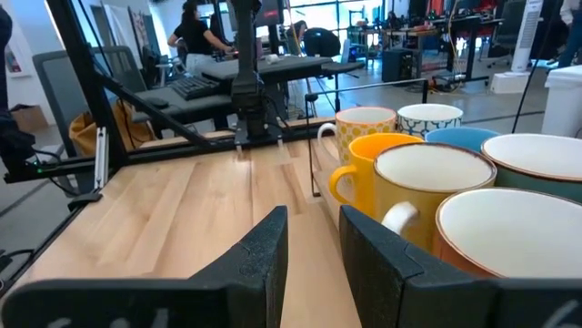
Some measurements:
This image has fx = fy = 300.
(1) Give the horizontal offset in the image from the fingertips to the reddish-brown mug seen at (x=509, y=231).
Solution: Right 12.1 centimetres.
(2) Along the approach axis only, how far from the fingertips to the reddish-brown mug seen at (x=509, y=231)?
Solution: 5.5 centimetres.
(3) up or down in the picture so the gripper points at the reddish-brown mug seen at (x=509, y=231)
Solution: Down.
